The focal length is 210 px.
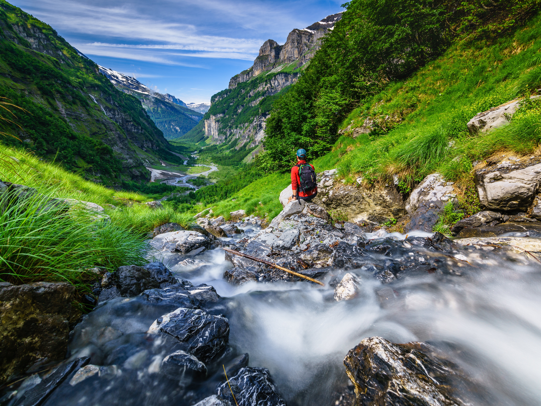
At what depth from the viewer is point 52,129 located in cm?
5801

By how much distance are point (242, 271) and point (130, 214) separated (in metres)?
5.95

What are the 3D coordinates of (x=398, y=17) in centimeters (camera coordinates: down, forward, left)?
(-1194, 1319, -829)

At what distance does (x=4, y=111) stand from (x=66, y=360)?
20.2ft

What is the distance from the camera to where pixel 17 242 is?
258 centimetres

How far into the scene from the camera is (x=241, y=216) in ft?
52.0

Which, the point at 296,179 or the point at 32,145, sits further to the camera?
the point at 32,145

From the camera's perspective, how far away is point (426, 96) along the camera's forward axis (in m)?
11.3

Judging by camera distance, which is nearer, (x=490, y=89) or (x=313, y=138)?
(x=490, y=89)

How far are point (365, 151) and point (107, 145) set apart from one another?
299 feet

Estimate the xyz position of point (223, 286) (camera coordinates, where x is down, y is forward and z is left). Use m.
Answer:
(2.08, 5.29, 1.16)

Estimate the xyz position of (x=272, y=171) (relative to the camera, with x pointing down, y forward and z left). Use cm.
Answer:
(-359, 2401, -30)

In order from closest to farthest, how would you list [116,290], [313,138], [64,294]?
[64,294]
[116,290]
[313,138]

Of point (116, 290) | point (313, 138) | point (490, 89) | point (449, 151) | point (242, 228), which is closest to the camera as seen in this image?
point (116, 290)

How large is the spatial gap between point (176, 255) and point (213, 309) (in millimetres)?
3763

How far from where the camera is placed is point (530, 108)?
5.37 m

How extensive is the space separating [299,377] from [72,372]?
108 inches

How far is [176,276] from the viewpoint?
18.9 ft

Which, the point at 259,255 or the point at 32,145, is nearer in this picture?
the point at 259,255

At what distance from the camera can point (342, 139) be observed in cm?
1539

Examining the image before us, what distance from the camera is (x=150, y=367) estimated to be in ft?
8.65

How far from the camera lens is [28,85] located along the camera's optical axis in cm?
7282

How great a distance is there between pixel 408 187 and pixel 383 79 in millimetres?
11866
